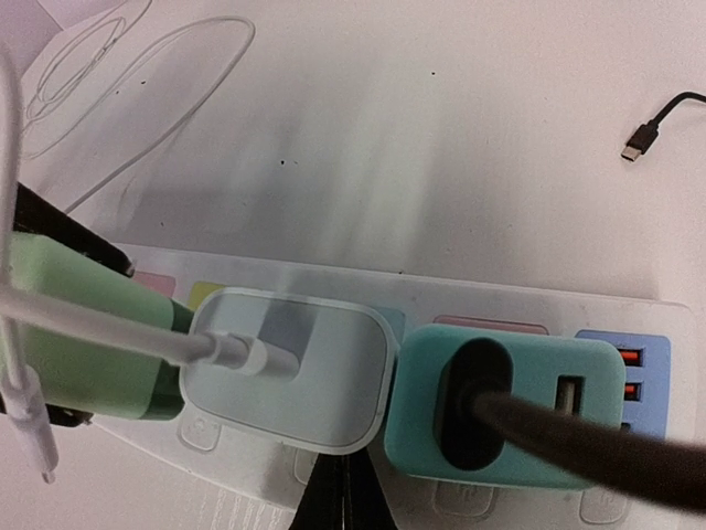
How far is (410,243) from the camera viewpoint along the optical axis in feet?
0.48

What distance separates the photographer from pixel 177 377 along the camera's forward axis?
0.232 feet

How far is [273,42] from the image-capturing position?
0.723ft

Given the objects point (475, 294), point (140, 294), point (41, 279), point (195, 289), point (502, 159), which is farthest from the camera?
point (502, 159)

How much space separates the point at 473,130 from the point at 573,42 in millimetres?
99

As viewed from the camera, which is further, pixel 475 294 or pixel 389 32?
pixel 389 32

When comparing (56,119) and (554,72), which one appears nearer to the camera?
(554,72)

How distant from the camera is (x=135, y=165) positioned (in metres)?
0.21

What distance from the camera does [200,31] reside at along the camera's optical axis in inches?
10.08

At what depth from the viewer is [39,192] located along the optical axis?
24.2 cm

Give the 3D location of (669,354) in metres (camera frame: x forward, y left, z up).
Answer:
(0.082, -0.096, -0.026)

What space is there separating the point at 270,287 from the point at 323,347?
0.06 meters

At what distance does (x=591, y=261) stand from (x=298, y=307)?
119 mm

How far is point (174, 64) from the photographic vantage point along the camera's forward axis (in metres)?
0.24

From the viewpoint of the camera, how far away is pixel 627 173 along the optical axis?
13.3 centimetres

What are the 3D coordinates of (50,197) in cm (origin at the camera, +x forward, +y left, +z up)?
(23.2, 23.1, 5.4)

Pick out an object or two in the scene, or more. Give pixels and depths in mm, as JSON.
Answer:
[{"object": "teal charger", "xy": [535, 375], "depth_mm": 54}, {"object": "white charger", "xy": [291, 370], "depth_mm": 65}]

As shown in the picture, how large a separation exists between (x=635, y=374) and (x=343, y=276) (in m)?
0.09
